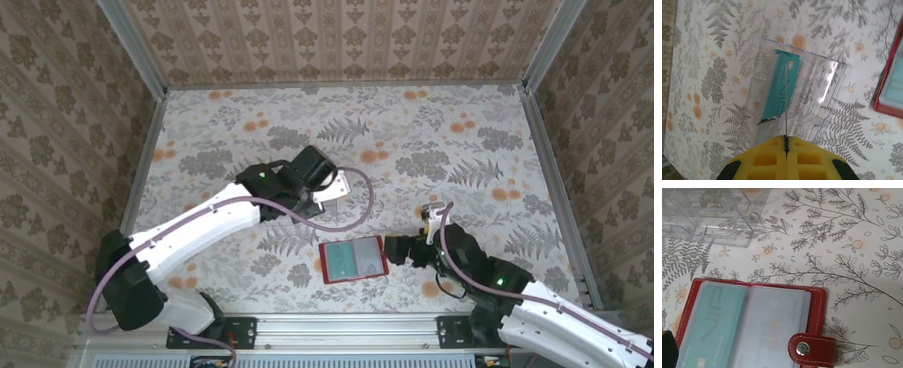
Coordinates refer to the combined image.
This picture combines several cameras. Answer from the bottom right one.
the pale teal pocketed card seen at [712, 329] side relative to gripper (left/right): Left.
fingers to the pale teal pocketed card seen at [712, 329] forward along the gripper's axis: 11.6 centimeters.
